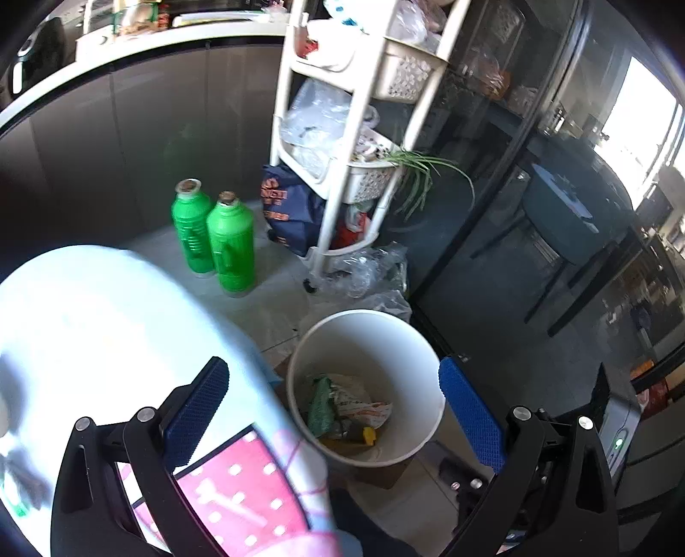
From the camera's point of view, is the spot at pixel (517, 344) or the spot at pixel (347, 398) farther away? The spot at pixel (517, 344).
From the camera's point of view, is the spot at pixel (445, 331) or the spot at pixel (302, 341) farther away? The spot at pixel (445, 331).
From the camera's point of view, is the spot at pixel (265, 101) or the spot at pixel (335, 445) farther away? The spot at pixel (265, 101).
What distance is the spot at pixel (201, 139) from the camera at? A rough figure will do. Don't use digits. Twenty-eight inches.
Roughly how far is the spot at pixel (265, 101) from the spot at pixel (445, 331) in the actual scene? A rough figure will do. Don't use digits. Thirty-nine inches.
